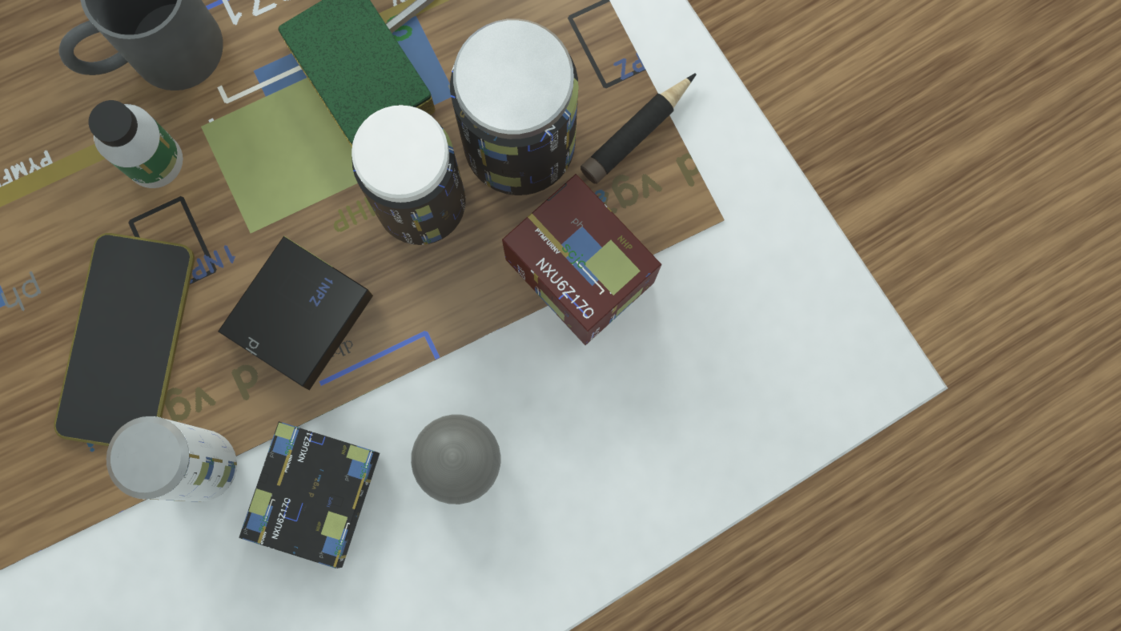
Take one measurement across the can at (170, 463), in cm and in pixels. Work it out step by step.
Real size ≈ 5.1 cm
Opposite edges: (169, 500), (173, 421)
Size in pixels = √((173 − 169)² + (500 − 421)²) = 79 px
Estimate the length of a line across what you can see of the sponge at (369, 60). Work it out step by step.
Real size ≈ 7.0 cm
Opposite edges: (318, 93), (397, 43)
Size in pixels = √((397 − 318)² + (93 − 43)²) = 93 px
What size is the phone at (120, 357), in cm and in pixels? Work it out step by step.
Real size ≈ 15.7 cm
Opposite edges: (102, 444), (146, 238)
Size in pixels = √((146 − 102)² + (444 − 238)²) = 211 px
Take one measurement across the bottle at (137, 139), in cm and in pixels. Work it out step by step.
Real size ≈ 4.3 cm
Opposite edges: (113, 164), (156, 121)
Size in pixels = √((156 − 113)² + (164 − 121)²) = 61 px
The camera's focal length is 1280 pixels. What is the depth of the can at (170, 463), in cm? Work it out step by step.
Depth = focal length × real size ÷ size in pixels = 1280 × 5.1 ÷ 79 = 82.6 cm
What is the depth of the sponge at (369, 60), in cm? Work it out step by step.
Depth = focal length × real size ÷ size in pixels = 1280 × 7.0 ÷ 93 = 96.3 cm
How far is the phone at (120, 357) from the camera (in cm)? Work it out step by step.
Depth = focal length × real size ÷ size in pixels = 1280 × 15.7 ÷ 211 = 95.2 cm
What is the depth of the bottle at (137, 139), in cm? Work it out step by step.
Depth = focal length × real size ÷ size in pixels = 1280 × 4.3 ÷ 61 = 90.2 cm
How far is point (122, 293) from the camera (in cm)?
96.0
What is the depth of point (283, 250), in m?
0.946
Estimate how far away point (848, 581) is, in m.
1.724
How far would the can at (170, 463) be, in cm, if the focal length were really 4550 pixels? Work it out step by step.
Depth = focal length × real size ÷ size in pixels = 4550 × 5.1 ÷ 79 = 293.7 cm
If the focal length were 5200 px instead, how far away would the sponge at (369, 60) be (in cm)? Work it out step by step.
Depth = focal length × real size ÷ size in pixels = 5200 × 7.0 ÷ 93 = 391.4 cm
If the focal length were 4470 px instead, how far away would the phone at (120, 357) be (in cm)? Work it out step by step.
Depth = focal length × real size ÷ size in pixels = 4470 × 15.7 ÷ 211 = 332.6 cm
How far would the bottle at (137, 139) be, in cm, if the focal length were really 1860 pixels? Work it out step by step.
Depth = focal length × real size ÷ size in pixels = 1860 × 4.3 ÷ 61 = 131.1 cm
